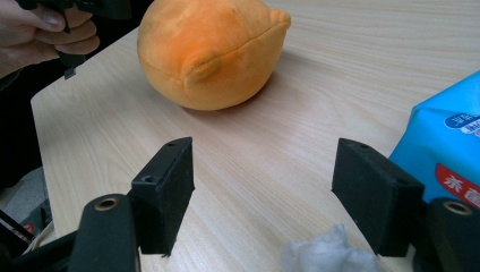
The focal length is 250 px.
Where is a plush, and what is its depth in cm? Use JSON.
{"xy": [211, 41], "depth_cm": 18.1}
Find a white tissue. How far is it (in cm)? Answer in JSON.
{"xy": [320, 254], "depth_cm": 10.4}
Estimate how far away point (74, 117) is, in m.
0.36
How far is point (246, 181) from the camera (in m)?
0.19
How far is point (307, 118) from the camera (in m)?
0.21
